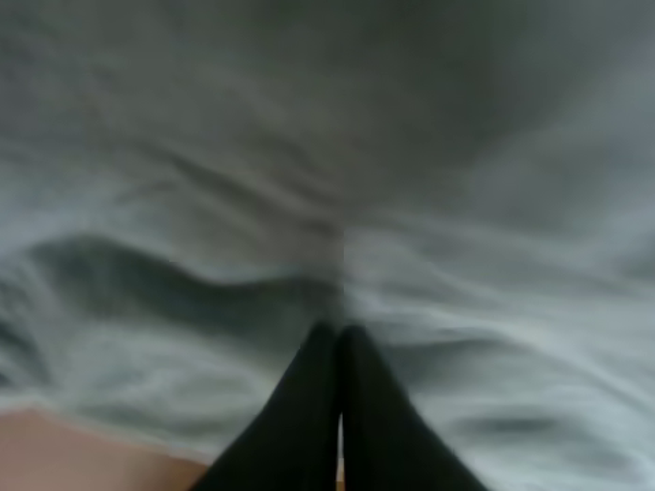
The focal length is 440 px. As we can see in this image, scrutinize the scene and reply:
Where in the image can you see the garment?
(523, 205)

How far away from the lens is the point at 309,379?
7.0cm

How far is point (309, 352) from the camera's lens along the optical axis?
8.0 centimetres

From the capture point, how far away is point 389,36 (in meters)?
0.088

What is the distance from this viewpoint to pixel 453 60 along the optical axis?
0.087 m

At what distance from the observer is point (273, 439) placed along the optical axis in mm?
55

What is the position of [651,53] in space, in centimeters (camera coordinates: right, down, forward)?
(5.9, -3.5, 7.8)

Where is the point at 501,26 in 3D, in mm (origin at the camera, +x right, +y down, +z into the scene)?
(32, -40, 79)

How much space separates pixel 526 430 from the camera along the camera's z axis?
0.407 feet

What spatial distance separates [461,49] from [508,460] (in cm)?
11.4

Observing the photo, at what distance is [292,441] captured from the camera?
0.055 m

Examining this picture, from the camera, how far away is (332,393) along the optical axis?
0.231ft
